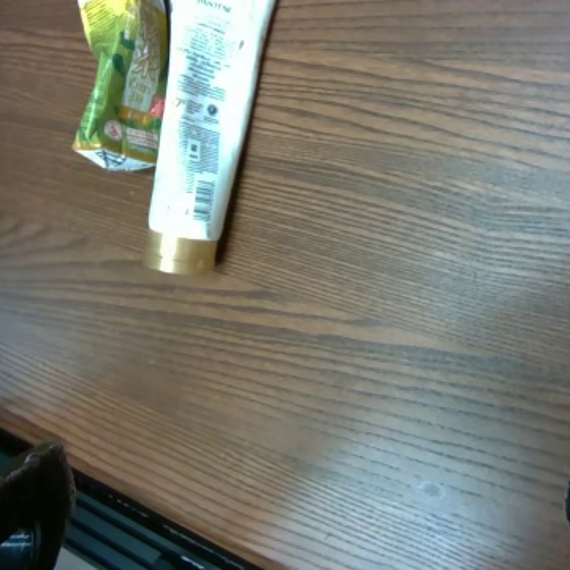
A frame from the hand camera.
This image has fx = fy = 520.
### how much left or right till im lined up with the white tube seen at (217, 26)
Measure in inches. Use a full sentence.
Relative to the jaws, the side-to-side position of the white tube seen at (217, 26) is 2.5 inches to the left.

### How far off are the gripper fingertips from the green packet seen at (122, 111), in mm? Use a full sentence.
Distance from the claw tips to the green packet seen at (122, 111) is estimated at 330 millimetres.

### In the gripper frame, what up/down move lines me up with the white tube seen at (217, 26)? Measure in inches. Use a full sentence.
For the arm to point straight at the white tube seen at (217, 26), its up/down shift in the gripper frame is 3.3 inches up.

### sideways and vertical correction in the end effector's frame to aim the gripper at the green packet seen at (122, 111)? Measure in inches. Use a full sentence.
The in-plane displacement from the gripper axis to the green packet seen at (122, 111) amounts to 5.4 inches to the left and 1.2 inches up.

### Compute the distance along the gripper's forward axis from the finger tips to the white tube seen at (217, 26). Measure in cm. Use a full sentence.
Only counting the approach direction, the white tube seen at (217, 26) is forward of the fingertip plane by 28.8 centimetres.

